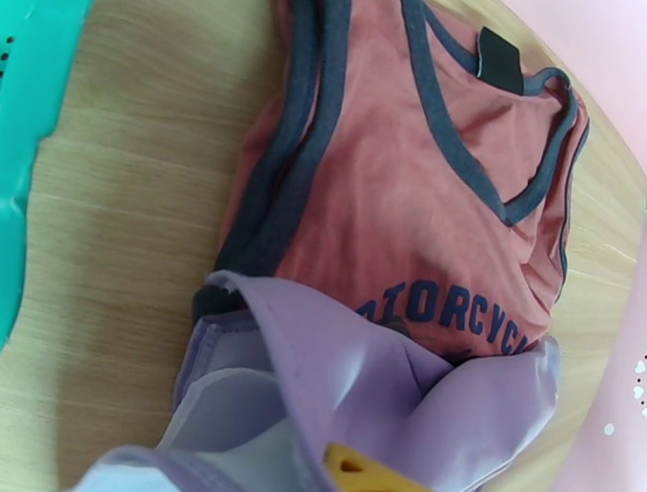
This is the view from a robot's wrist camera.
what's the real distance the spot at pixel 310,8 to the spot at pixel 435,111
Straight line: 3.5 inches.

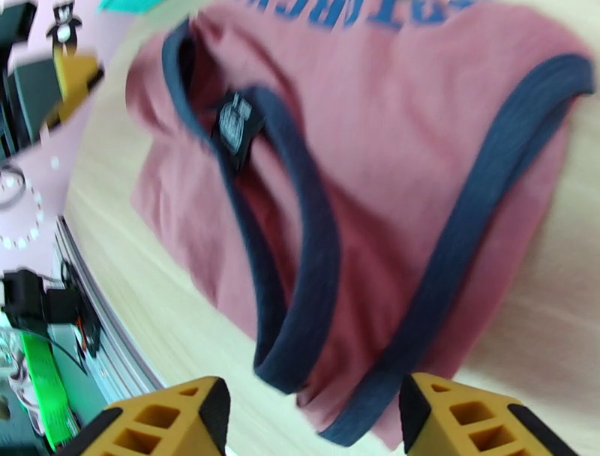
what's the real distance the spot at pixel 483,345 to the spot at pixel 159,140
Straight line: 10.6 inches.

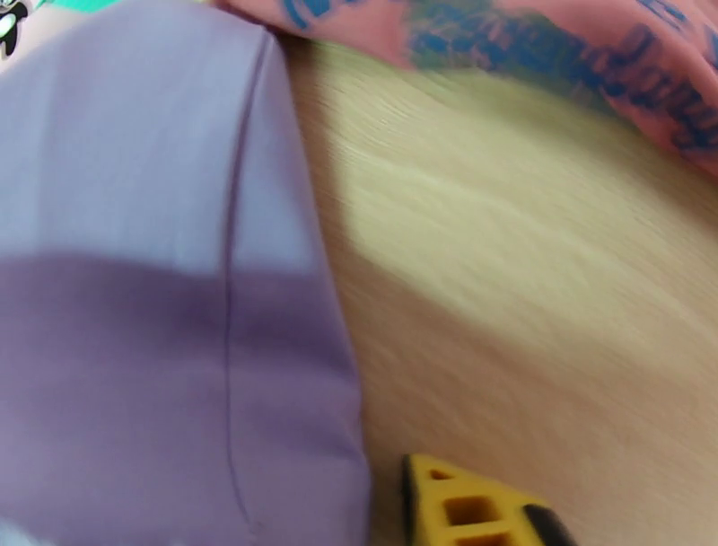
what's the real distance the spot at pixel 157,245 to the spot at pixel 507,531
Straight line: 4.5 inches.

